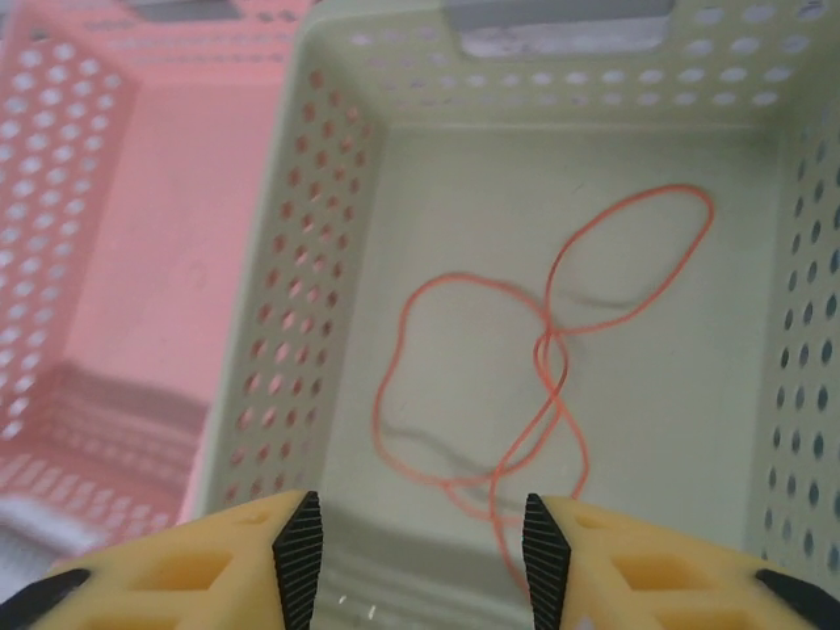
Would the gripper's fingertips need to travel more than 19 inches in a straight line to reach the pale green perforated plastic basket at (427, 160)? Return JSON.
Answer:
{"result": false}
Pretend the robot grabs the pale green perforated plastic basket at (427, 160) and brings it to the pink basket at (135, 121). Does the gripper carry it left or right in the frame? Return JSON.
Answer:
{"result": "left"}
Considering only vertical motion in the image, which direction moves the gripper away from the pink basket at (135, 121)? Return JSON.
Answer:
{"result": "down"}
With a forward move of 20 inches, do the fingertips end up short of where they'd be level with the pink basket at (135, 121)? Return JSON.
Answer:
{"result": false}
